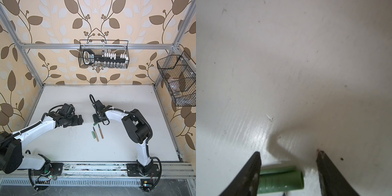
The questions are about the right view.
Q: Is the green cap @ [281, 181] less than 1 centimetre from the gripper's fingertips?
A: No
